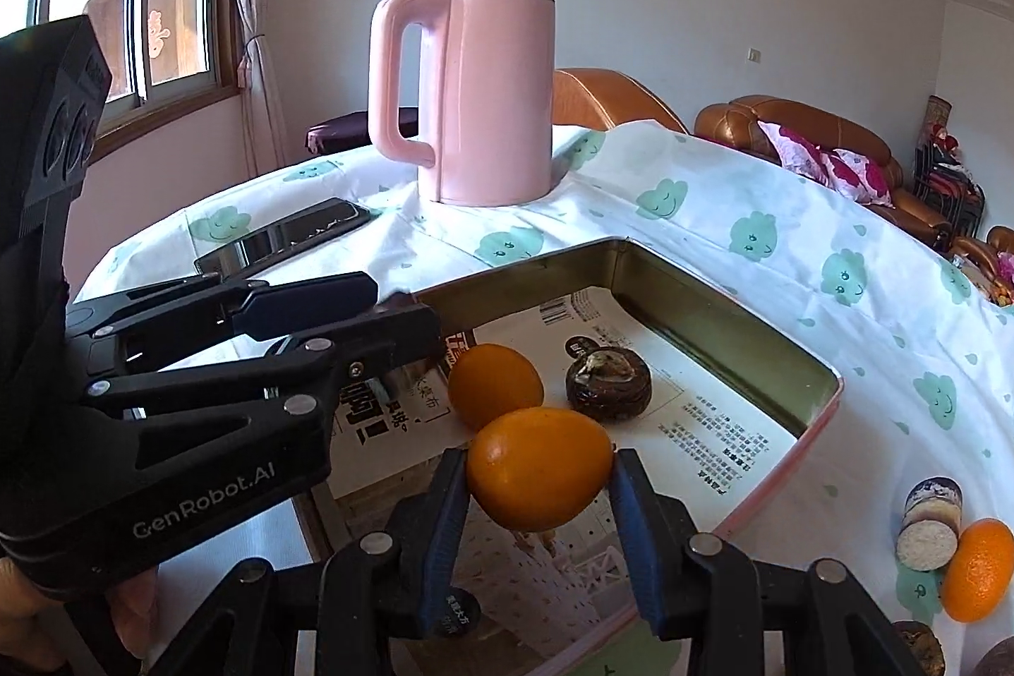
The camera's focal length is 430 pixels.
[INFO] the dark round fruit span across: 1.5 inches
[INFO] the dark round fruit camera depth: 7.1 inches
